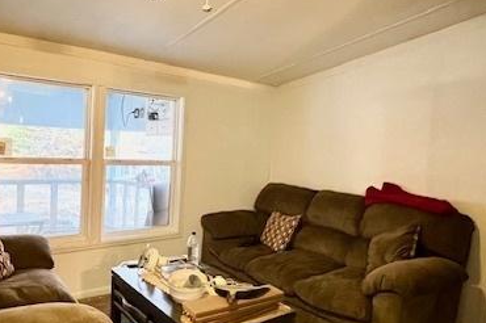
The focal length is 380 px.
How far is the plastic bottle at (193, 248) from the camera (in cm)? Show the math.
Edge pixels: (193, 231), (193, 264)
True size ≈ 23.4 cm
Size in the image = 264 - 231 = 33 px
Distance = focal length × true size / size in the image = 380 × 23.4 / 33 = 269.5 cm
